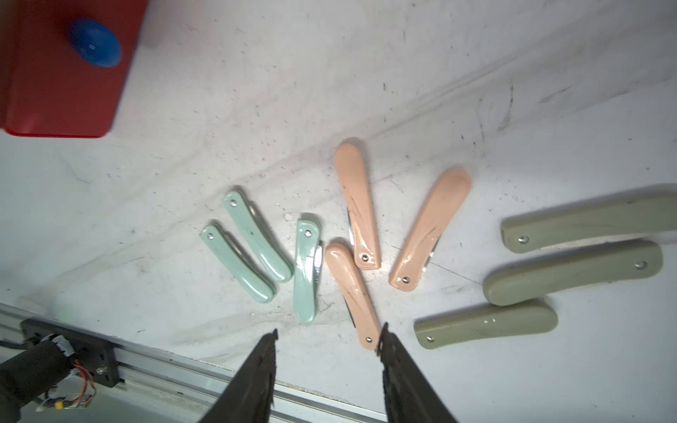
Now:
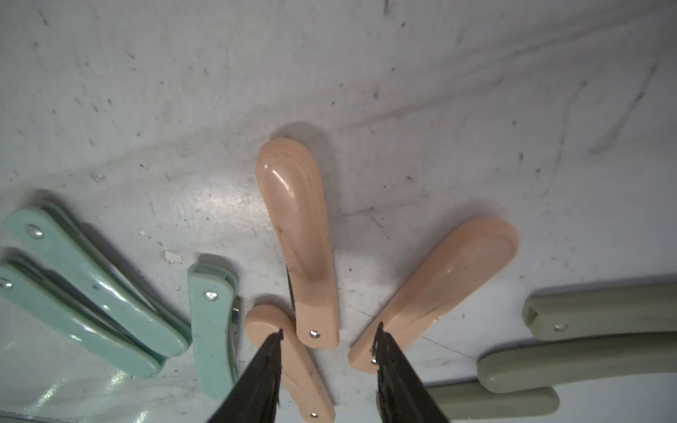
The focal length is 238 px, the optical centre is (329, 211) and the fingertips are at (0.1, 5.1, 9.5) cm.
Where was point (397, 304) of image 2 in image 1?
[412, 232]
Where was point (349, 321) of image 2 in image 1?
[386, 254]
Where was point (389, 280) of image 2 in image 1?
[407, 220]
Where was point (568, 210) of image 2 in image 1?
[501, 163]
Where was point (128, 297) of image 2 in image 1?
[265, 240]
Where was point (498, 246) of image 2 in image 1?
[459, 183]
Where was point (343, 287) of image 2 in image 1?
[380, 228]
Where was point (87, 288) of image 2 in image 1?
[247, 235]
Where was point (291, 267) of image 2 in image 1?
[351, 210]
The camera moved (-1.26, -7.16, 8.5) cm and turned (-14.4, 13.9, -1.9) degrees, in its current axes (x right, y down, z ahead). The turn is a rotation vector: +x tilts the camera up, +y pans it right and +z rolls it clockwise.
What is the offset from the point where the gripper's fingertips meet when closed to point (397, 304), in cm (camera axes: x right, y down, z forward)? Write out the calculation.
Same point in image 1: (412, 232)
Lens distortion: small
With the camera's turn undone = (412, 232) rotated by (14.4, -13.9, 1.9) degrees = (352, 174)
Parallax in y = 174 - 304 = -130 px
Pixels from centre = 174 - 211 = -37 px
Depth = (focal length * move down - pixels from centre * move ahead) / parallax = (238 * (-7.16) - (-37) * 8.5) / (-130) = (-1704.08 - (-314.5)) / (-130) = -1389.58 / (-130) = 10.7 cm
Right of the camera ≈ 3.1 cm
Down from the camera ≈ 3.9 cm
From the fingertips = (right, down, depth) - fingertips = (3.1, 3.9, 10.7) - (0.1, 5.1, 9.5) = (3.0, -1.2, 1.2) cm
Is that point where the fingertips would close? no
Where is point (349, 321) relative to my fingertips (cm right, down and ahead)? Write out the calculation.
Same point in image 1: (386, 254)
Lens distortion: small
With the camera's turn undone = (386, 254) rotated by (14.4, -13.9, 1.9) degrees = (326, 194)
Parallax in y = 194 - 321 = -127 px
Pixels from centre = 194 - 211 = -17 px
Depth = (focal length * move down - pixels from centre * move ahead) / parallax = (238 * (-7.16) - (-17) * 8.5) / (-127) = (-1704.08 - (-144.5)) / (-127) = -1559.58 / (-127) = 12.3 cm
Right of the camera ≈ 1.0 cm
Down from the camera ≈ 5.3 cm
From the fingertips = (right, down, depth) - fingertips = (1.0, 5.3, 12.3) - (0.1, 5.1, 9.5) = (0.9, 0.2, 2.8) cm
Is that point where the fingertips would close? no
